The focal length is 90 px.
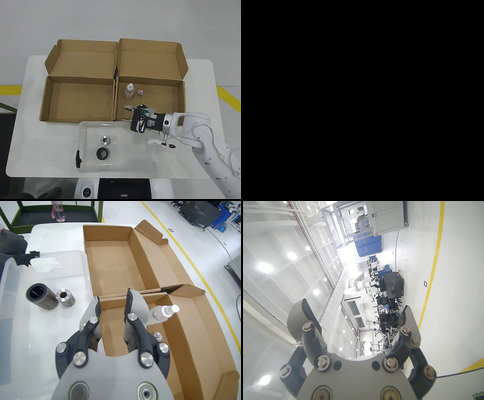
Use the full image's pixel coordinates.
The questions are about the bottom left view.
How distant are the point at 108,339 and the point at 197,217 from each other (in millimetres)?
3677

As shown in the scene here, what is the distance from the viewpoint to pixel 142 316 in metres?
0.099

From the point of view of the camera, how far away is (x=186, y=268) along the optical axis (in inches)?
55.26

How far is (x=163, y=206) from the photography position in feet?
8.298

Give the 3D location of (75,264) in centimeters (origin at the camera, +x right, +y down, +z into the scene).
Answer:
(-13.4, -10.1, 28.1)

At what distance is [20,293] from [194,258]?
233.3 centimetres

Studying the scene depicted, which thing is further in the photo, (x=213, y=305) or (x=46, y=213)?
(x=213, y=305)

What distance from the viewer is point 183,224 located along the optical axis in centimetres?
222.4

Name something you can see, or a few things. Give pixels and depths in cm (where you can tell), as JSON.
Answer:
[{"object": "clear bin", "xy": [82, 258]}, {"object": "spray bottle", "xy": [164, 313], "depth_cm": 19.0}, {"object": "dark bearing sleeve", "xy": [42, 299], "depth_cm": 20.9}, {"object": "smaller steel collet", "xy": [65, 298], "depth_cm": 23.8}]

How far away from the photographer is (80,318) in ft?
0.894

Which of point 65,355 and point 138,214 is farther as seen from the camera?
point 138,214

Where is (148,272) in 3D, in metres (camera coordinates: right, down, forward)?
(0.112, -0.089, 0.326)

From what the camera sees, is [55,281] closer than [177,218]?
Yes

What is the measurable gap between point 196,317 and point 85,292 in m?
0.414

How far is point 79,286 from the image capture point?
0.313 meters

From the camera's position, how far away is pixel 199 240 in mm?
2035

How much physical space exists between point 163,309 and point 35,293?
0.323m

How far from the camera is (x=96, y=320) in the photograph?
88 mm
